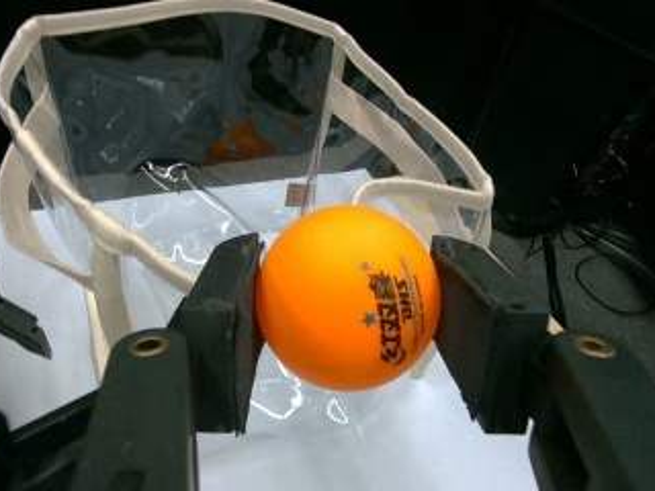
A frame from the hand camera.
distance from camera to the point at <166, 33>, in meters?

around 0.323 m

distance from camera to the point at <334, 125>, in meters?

around 0.403 m

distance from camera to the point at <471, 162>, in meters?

around 0.242 m

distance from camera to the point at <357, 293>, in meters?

around 0.082 m

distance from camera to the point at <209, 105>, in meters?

around 0.382 m

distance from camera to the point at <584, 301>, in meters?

around 1.449 m

